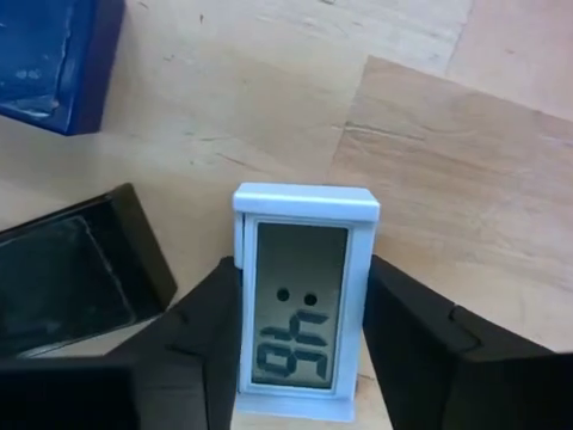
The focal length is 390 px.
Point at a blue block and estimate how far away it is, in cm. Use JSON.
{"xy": [6, 54], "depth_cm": 8.3}
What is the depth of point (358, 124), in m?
0.104
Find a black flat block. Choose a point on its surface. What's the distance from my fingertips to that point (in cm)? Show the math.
Where the fingertips would meet: at (311, 281), depth ~ 10.9 cm
Black flat block: at (30, 286), depth ~ 9.8 cm
Ahead = object depth - fingertip depth = 9.8 - 10.9 = -1.1 cm
Right of the fingertips ~ -7.2 cm
Down from the fingertips ~ 0.0 cm
Distance = sqrt(ahead**2 + right**2 + down**2) = sqrt((-1.1)**2 + (-7.2)**2 + 0.0**2) = 7.3 cm
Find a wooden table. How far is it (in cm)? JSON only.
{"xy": [512, 179], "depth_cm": 10.8}
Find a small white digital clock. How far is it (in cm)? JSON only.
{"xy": [305, 299], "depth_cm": 10.0}
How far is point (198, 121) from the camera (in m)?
0.103
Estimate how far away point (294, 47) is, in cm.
9.9
